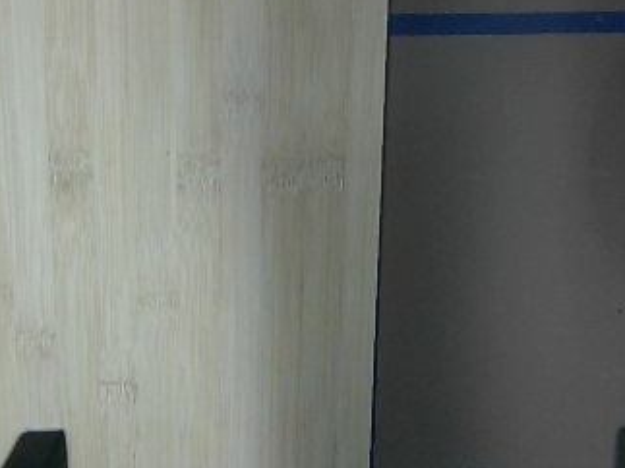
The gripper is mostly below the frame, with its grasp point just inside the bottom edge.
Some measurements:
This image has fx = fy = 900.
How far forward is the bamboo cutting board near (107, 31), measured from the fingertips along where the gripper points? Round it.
Around 23 cm forward.
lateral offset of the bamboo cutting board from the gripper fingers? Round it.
Maybe 8 cm to the left.
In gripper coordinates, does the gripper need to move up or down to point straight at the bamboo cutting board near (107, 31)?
It's up.
